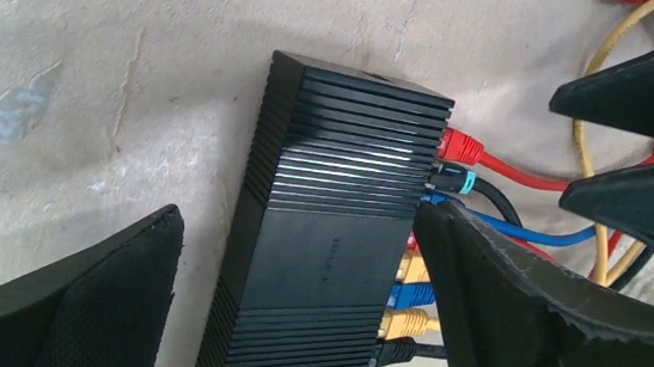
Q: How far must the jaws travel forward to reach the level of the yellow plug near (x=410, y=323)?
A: approx. 7 mm
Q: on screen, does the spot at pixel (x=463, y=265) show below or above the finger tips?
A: below
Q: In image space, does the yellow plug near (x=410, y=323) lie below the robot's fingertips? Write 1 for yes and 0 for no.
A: 1
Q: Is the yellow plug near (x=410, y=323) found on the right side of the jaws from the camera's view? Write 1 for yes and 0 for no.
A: 1
